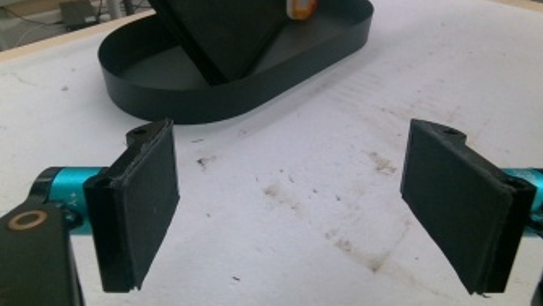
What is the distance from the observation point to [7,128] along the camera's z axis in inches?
9.77

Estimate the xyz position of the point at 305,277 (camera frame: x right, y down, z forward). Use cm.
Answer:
(1.6, 5.9, 17.1)

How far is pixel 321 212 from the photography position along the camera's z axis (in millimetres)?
200

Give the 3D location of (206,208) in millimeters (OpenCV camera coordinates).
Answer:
(-37, 31, 200)

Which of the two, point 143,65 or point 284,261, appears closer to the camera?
point 284,261

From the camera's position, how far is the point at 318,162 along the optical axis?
0.23 meters

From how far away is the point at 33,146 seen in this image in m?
0.23

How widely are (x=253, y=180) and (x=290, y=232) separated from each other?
0.141 ft

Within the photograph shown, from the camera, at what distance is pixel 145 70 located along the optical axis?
1.043 ft

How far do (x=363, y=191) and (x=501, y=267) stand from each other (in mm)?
137

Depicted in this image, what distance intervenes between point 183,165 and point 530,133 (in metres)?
0.25

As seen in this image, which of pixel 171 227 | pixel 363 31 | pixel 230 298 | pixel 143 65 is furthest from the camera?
pixel 363 31

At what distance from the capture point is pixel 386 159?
0.771 feet

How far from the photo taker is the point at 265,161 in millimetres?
231

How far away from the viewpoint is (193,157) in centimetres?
23.1

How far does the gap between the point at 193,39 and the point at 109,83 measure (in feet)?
0.24

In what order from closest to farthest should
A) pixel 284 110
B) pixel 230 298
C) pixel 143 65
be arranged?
pixel 230 298, pixel 284 110, pixel 143 65

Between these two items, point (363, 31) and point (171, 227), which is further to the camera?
point (363, 31)

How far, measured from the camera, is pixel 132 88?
0.802 ft

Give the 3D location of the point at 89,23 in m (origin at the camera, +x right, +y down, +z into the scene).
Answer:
(-1.007, -0.718, 1.880)

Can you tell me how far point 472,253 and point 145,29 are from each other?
0.33 metres

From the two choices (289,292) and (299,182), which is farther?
(299,182)

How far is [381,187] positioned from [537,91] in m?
0.20
